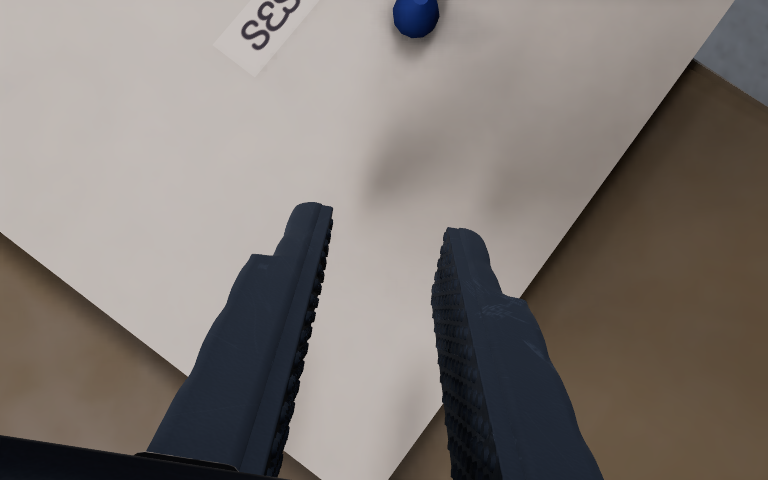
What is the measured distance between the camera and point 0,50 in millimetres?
254

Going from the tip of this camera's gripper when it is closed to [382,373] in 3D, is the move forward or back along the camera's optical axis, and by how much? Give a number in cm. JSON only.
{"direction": "forward", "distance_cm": 4.3}

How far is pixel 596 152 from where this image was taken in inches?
10.52

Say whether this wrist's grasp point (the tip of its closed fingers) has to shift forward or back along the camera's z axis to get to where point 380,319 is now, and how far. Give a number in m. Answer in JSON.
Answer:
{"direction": "forward", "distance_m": 0.045}

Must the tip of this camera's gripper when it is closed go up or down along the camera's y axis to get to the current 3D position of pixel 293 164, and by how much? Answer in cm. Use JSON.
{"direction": "up", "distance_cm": 3.2}

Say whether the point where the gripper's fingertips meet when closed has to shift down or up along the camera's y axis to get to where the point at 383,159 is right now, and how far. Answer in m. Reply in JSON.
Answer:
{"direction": "up", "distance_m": 0.034}

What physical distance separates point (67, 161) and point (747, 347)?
0.267 metres

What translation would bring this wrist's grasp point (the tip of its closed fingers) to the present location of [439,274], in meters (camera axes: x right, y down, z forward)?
(0.016, 0.006, -0.011)

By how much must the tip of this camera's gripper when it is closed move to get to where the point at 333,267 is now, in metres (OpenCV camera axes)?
(-0.018, 0.006, 0.046)

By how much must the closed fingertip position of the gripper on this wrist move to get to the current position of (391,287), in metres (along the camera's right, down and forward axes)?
(0.003, 0.013, 0.047)

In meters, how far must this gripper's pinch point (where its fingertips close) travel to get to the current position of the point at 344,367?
0.061

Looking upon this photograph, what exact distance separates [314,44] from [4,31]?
113 millimetres

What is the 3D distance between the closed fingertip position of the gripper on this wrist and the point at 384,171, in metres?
0.060

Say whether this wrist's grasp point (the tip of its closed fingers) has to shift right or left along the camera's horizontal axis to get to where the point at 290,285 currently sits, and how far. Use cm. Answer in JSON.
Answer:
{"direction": "left", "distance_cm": 1.9}

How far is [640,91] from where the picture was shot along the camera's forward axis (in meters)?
0.272

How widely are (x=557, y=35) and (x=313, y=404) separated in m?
0.168

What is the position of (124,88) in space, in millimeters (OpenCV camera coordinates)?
(-95, -56, 256)

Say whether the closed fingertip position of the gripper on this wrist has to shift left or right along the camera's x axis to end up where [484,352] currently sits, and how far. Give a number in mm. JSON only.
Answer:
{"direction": "right", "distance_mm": 20}

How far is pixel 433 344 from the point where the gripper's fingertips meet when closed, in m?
0.060

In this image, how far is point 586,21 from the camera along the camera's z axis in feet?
0.896
